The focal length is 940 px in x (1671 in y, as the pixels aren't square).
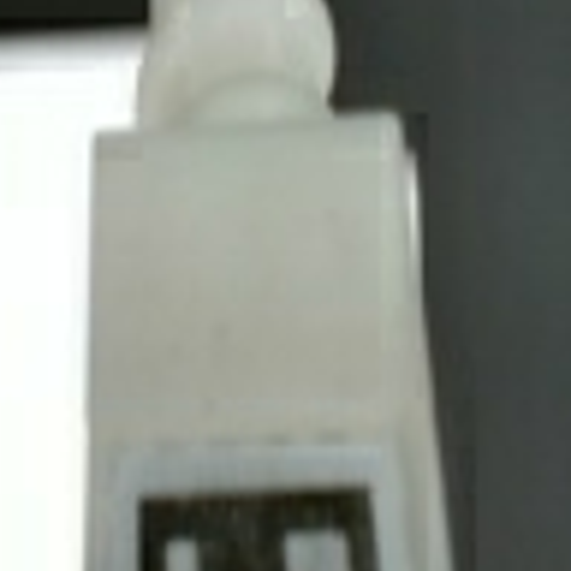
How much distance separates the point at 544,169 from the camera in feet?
0.753

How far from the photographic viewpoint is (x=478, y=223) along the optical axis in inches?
8.90

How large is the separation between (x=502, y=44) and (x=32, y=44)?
0.358 ft

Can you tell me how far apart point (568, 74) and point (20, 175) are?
129 mm

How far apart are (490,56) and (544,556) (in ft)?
0.223

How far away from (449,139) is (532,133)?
21 millimetres

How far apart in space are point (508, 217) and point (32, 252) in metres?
0.111

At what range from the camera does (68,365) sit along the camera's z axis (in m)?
0.205

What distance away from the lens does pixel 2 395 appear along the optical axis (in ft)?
0.663

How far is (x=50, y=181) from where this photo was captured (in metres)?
0.203

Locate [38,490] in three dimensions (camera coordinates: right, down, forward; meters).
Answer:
(-0.054, 0.025, 0.204)

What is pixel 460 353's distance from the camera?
0.742ft

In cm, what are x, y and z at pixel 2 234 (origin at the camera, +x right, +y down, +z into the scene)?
(-6.2, -0.6, 20.1)

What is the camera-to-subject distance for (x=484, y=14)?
0.737 ft

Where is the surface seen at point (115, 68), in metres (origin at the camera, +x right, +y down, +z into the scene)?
(-0.037, -0.026, 0.200)

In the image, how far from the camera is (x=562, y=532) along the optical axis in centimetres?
23.4

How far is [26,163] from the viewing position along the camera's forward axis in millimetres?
201
